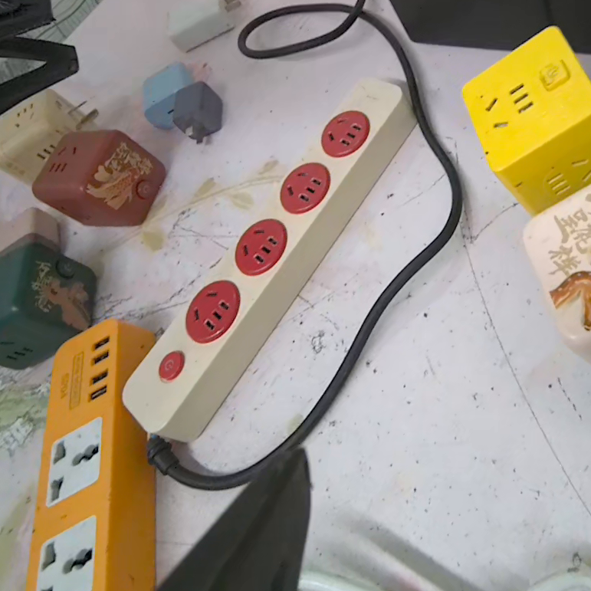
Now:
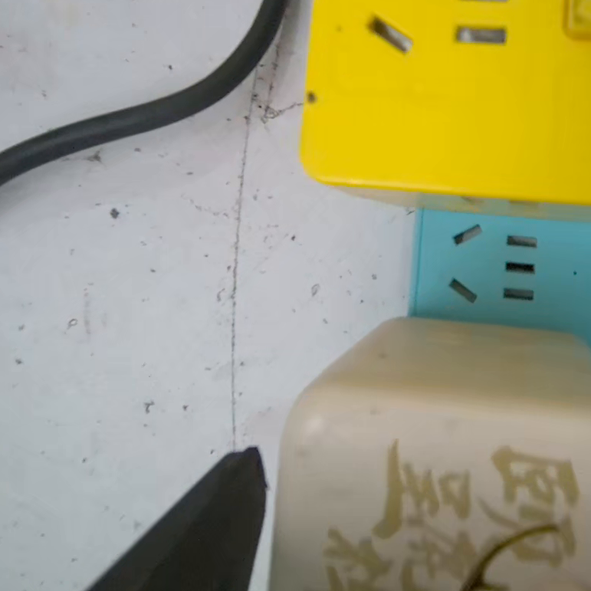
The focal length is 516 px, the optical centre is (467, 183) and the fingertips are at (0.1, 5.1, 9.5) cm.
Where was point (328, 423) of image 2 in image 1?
[532, 225]
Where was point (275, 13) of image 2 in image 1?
[458, 198]
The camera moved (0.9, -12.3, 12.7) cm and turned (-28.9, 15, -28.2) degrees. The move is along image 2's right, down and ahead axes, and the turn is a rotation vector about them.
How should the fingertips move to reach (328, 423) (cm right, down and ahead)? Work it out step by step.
Same point in image 1: (532, 225)
Lens distortion: small
With the camera's turn undone = (532, 225) rotated by (28.9, -15, 28.2) degrees = (437, -46)
Shift in y = -46 - 423 = -469 px
Pixels from centre = -46 - 183 = -229 px
Depth = (focal length * move down - pixels from centre * move ahead) / shift = (516 * (-12.3) - (-229) * 12.7) / (-469) = (-6346.8 - (-2908.3)) / (-469) = -3438.5 / (-469) = 7.3 cm
Right of the camera ≈ -2.0 cm
Down from the camera ≈ 3.2 cm
Offset = (right, down, depth) - fingertips = (-2.0, 3.2, 7.3) - (0.1, 5.1, 9.5) = (-2.1, -1.9, -2.2) cm
Between the fingers? no
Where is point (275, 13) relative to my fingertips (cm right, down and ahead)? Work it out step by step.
Same point in image 1: (458, 198)
Lens distortion: small, but non-square pixels can throw off triangulation
Depth by eye ≈ 15.5 cm
Right of the camera ≈ -5.8 cm
Down from the camera ≈ -4.8 cm
Offset = (right, down, depth) - fingertips = (-5.8, -4.8, 15.5) - (0.1, 5.1, 9.5) = (-5.9, -9.9, 6.0) cm
Between the fingers? no
